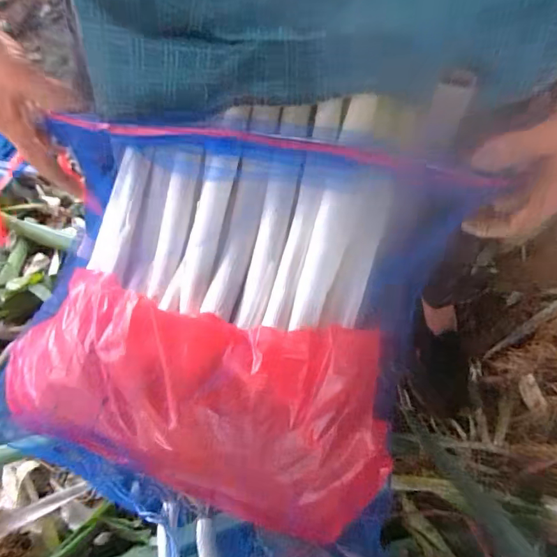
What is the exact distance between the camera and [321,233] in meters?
0.361

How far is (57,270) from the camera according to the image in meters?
0.762

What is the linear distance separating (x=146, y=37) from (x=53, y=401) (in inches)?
11.58

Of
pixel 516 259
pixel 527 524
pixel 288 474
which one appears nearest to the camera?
pixel 288 474

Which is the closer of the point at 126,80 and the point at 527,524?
the point at 126,80

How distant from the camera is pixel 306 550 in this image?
471 mm

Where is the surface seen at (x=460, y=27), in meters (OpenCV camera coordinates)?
(0.132, -0.181, 0.378)

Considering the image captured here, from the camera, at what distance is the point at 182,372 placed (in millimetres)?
291

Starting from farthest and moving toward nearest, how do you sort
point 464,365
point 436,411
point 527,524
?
point 464,365 > point 436,411 > point 527,524

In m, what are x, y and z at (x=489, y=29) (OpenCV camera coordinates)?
(0.151, -0.177, 0.375)

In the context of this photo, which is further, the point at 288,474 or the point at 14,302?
the point at 14,302

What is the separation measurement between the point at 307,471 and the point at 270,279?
0.143 meters

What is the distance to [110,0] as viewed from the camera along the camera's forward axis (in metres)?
0.366

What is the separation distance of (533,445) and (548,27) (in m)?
0.455

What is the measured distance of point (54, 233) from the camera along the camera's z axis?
0.794 meters

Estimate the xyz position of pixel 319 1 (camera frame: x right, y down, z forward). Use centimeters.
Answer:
(2.9, -21.2, 39.4)

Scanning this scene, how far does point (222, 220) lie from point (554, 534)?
0.446 m

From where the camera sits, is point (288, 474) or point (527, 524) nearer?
point (288, 474)

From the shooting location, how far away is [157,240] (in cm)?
37.6

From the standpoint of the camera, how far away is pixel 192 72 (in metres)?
0.400

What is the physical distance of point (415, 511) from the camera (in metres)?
0.473

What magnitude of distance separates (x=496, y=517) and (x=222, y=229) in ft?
1.321

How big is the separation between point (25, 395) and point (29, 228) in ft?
1.749
